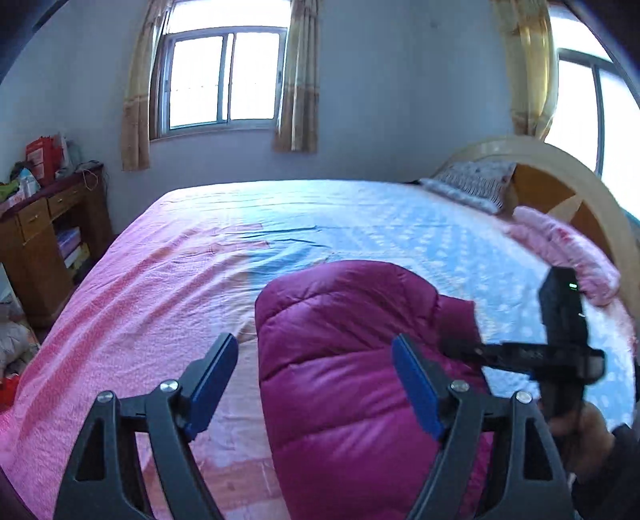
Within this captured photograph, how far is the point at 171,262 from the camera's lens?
43.2 centimetres

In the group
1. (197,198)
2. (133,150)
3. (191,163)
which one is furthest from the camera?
(191,163)

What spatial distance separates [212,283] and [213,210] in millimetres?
436

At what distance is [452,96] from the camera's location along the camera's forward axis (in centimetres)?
136.6

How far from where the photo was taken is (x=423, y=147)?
6.111 ft

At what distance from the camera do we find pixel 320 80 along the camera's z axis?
5.190 ft

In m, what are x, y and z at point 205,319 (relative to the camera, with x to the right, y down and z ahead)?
(-0.151, 0.065, 0.316)

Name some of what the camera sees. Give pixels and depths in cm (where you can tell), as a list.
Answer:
- pillow (475, 182): 123.3 cm
- headboard (560, 187)
- wooden desk (43, 236)
- bed (132, 303): 31.0 cm

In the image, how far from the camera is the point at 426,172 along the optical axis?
1908 millimetres

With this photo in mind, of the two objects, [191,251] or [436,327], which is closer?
[436,327]

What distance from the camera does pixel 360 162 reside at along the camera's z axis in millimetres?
2048

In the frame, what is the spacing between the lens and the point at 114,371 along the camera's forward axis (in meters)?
0.20

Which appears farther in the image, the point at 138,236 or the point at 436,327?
the point at 138,236

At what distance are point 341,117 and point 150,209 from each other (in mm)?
1737

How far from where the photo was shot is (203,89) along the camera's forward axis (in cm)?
144.9

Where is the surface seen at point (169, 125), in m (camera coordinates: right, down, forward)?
(-1.177, -1.214, 1.494)

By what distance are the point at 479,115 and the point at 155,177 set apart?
2.53m

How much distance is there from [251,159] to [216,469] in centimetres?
201.2
